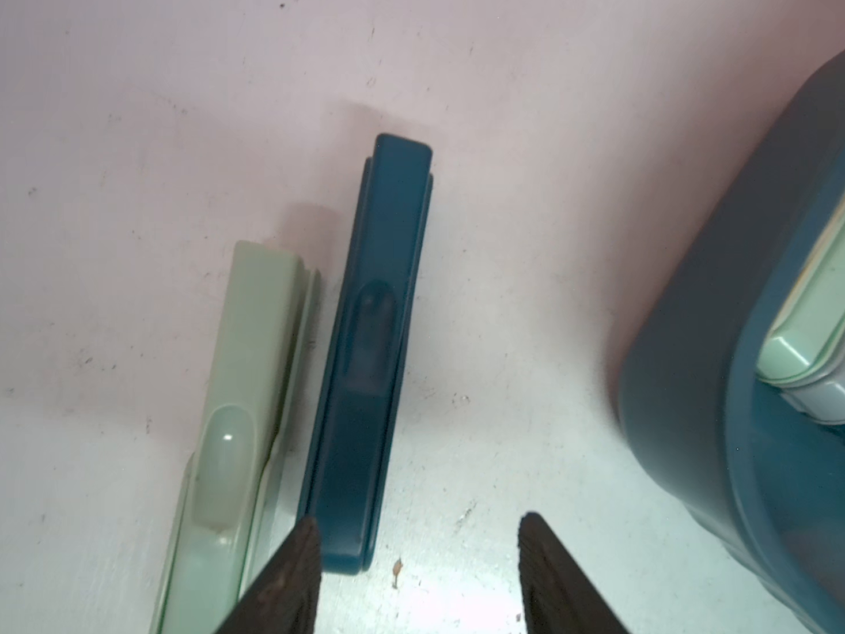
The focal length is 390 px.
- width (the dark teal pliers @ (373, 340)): 26 mm.
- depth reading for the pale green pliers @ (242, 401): 118 mm.
